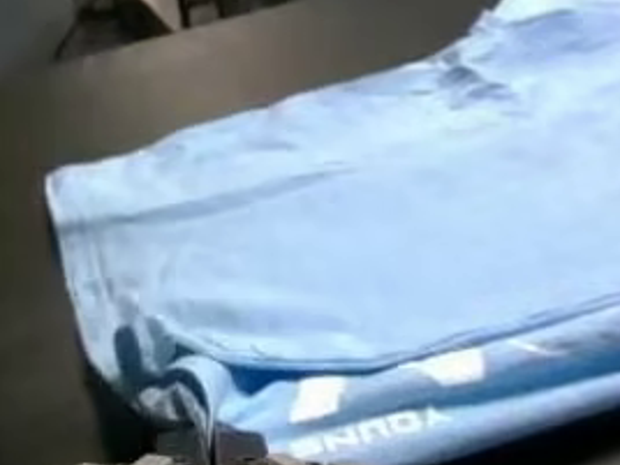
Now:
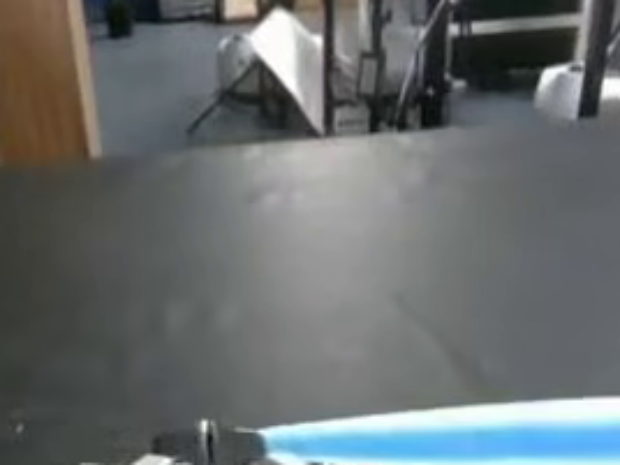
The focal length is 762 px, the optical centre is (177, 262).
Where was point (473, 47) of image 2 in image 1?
out of view
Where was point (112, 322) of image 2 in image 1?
out of view
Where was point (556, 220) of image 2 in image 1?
[304, 71]
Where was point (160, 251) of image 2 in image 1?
[24, 147]
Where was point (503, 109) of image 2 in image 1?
out of view
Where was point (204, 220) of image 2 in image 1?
[54, 119]
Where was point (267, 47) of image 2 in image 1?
out of view
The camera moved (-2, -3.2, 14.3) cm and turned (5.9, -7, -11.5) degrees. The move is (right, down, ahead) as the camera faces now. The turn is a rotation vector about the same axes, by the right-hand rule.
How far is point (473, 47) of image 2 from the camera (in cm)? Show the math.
Same point in image 1: out of view, so can't triangulate
Depth: about 372.6 cm
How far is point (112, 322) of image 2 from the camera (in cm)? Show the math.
Same point in image 1: out of view, so can't triangulate
Depth: about 32.8 cm
